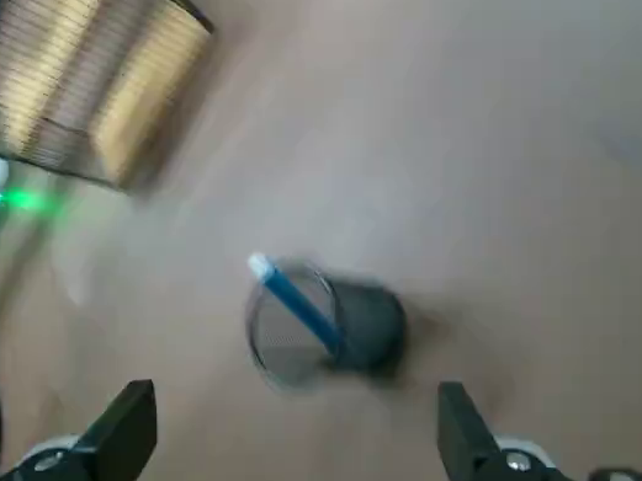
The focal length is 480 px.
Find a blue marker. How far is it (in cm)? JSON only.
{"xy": [301, 303], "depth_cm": 33.3}
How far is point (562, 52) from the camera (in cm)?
34.9
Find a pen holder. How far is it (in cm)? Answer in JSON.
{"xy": [349, 327], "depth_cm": 35.5}
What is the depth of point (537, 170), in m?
0.345
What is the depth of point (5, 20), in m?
0.606
